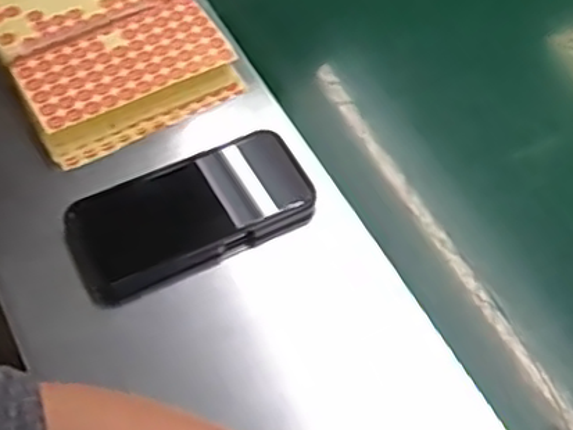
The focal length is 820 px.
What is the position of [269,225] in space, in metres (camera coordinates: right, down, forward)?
(-0.012, 0.007, 0.581)

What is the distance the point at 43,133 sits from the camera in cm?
61.4

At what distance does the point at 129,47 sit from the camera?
65.0cm

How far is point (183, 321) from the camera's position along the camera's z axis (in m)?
0.534

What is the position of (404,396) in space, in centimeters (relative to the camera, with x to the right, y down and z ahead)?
(10.6, 16.2, 73.7)

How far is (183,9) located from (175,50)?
0.043 meters

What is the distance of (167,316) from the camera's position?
1.773 feet

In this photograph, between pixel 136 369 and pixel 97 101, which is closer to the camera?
pixel 136 369

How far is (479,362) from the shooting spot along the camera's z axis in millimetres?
577

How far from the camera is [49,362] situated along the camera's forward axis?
511 millimetres

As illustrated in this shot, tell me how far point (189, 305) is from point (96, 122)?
166 millimetres

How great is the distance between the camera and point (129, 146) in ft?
2.068

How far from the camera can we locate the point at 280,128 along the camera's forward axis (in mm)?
626

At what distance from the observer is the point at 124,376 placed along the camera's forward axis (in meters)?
0.529

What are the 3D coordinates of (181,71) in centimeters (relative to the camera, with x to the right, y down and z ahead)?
(-8.2, -11.2, 64.4)

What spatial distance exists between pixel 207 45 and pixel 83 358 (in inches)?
10.66

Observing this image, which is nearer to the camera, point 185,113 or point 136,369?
point 136,369

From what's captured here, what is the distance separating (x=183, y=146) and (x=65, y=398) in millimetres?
227

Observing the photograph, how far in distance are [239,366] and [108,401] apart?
0.367ft

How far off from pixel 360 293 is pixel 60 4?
0.344 metres

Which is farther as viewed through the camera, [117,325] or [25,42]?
[25,42]
